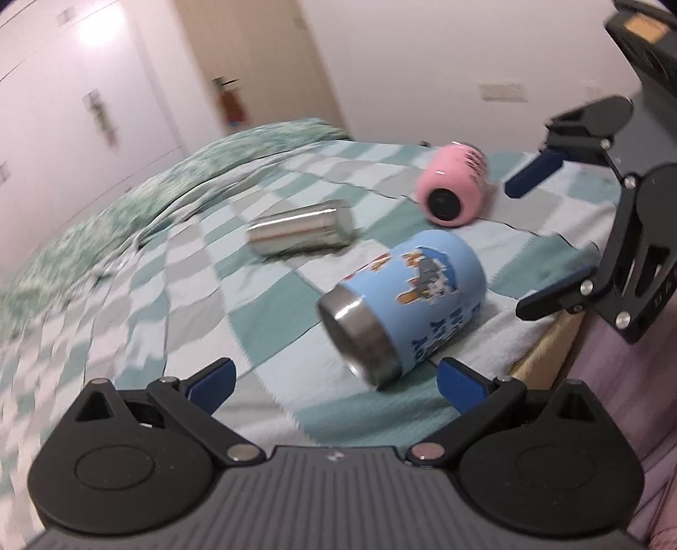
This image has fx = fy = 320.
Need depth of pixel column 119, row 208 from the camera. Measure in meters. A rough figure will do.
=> Maybe 0.88 meters.
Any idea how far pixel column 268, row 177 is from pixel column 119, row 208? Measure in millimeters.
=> My estimate is 545 millimeters.
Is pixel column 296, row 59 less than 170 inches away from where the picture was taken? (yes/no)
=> yes
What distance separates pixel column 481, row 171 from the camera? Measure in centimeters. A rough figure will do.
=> Close to 34 centimeters.
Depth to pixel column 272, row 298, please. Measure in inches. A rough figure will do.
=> Estimated at 14 inches.
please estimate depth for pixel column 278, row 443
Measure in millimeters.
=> Approximately 187 millimeters.
